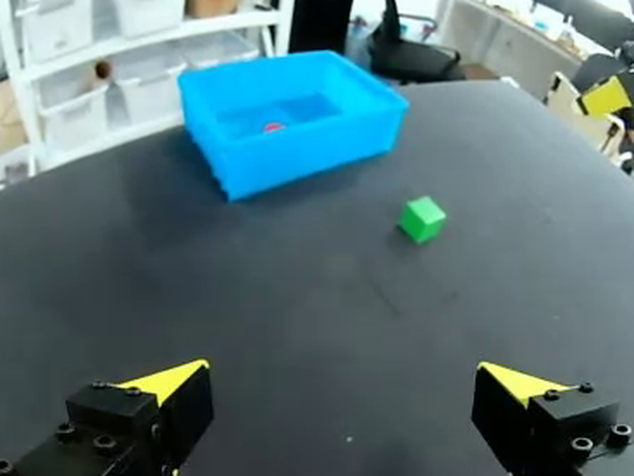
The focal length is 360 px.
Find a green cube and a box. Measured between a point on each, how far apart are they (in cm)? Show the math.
Green cube: at (422, 221), depth ≈ 34.1 cm
Box: at (295, 162), depth ≈ 36.8 cm
Gap across the image ≈ 13.9 cm
Depth gap = 36.8 - 34.1 = 2.7 cm
Distance = sqrt(gap across the image^2 + depth gap^2) = sqrt(13.9^2 + 2.7^2) = 14.2 cm
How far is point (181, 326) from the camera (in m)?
0.255
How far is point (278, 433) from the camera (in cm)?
21.9
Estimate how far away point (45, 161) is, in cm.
111.0
